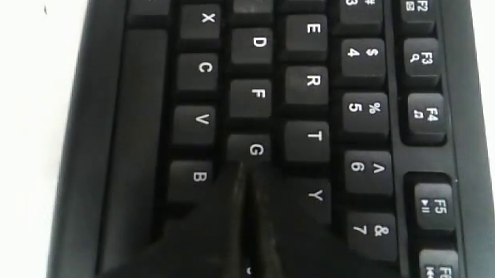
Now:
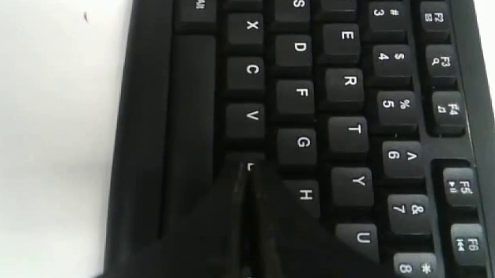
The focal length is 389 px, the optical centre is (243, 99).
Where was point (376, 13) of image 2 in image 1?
[349, 1]
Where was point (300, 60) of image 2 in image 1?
[258, 57]
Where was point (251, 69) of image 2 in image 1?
[204, 68]
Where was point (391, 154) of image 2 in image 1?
[354, 165]
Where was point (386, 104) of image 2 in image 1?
[352, 108]
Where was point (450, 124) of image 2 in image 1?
[427, 132]
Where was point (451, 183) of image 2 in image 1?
[424, 202]
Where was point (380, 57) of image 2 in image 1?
[350, 53]
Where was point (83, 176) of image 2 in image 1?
[35, 179]
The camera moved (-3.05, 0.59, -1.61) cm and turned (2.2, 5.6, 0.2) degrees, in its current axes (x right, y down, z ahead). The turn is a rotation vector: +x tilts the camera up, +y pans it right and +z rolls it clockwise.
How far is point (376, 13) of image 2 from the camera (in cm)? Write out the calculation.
In image 1: (349, 1)
Lens distortion: small
With the camera's turn undone = (349, 1) rotated by (-2.2, -5.6, -0.2) degrees = (308, 18)
Parallax in x = 308 − 376 = -68 px
Pixels from centre = 308 − 243 = 65 px
Depth = (focal length × move right − pixels from centre × move ahead) ÷ parallax = (389 × (-3.05) − 65 × (-1.61)) ÷ (-68) = (-1186.45 − (-104.65)) ÷ (-68) = -1081.8 ÷ (-68) = 15.9 cm
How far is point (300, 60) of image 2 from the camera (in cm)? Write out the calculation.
In image 1: (258, 57)
Lens distortion: small
With the camera's turn undone = (258, 57) rotated by (-2.2, -5.6, -0.2) degrees = (220, 72)
Parallax in x = 220 − 300 = -80 px
Pixels from centre = 220 − 243 = -23 px
Depth = (focal length × move right − pixels from centre × move ahead) ÷ parallax = (389 × (-3.05) − (-23) × (-1.61)) ÷ (-80) = (-1186.45 − 37.03) ÷ (-80) = -1223.48 ÷ (-80) = 15.3 cm
